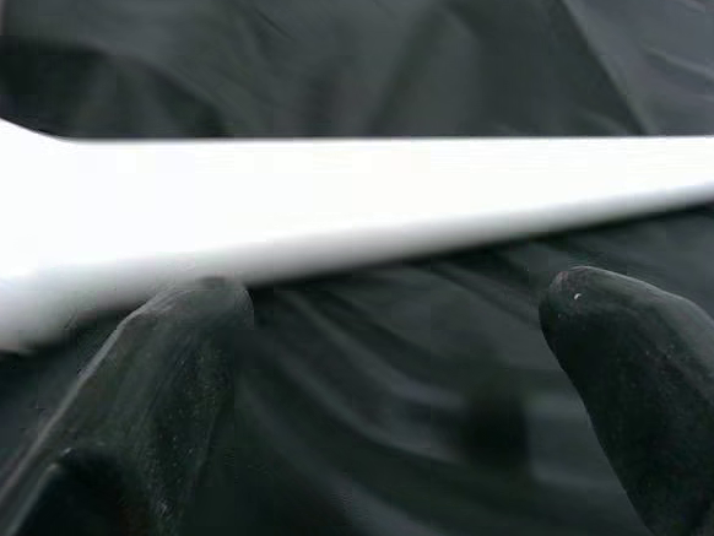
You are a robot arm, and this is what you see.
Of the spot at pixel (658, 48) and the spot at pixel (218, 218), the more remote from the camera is the spot at pixel (658, 48).
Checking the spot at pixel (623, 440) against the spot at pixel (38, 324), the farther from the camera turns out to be the spot at pixel (38, 324).
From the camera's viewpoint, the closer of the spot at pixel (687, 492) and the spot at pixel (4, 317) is the spot at pixel (687, 492).
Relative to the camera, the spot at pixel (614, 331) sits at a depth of 76 millimetres.
